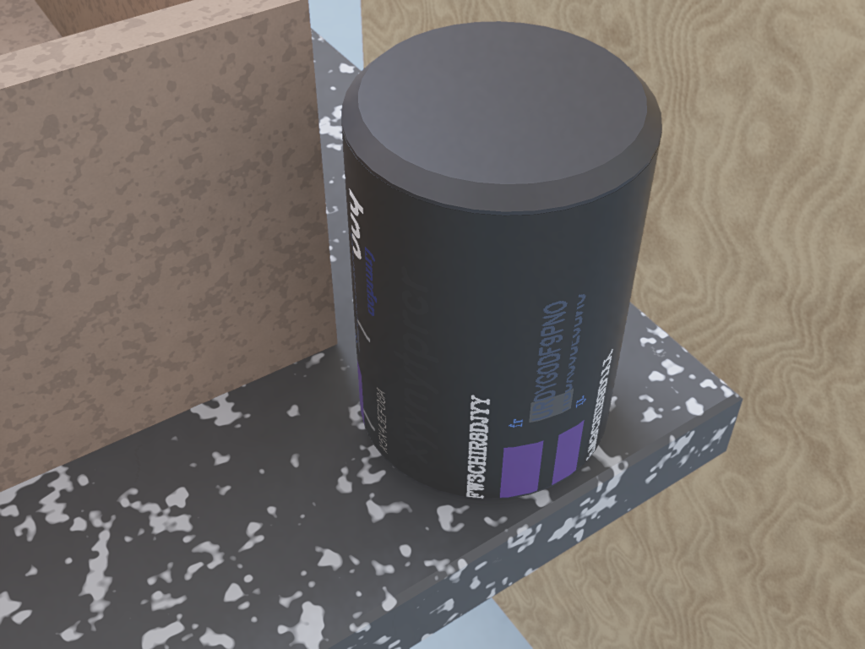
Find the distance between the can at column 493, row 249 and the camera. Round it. 0.23 meters
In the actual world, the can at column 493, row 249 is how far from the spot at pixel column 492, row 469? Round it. 0.08 meters
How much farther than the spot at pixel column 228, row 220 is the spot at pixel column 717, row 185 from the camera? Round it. 0.39 meters
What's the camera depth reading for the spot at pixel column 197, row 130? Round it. 0.26 meters
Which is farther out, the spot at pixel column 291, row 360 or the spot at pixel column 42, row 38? The spot at pixel column 42, row 38
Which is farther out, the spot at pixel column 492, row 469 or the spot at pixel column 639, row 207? The spot at pixel column 492, row 469
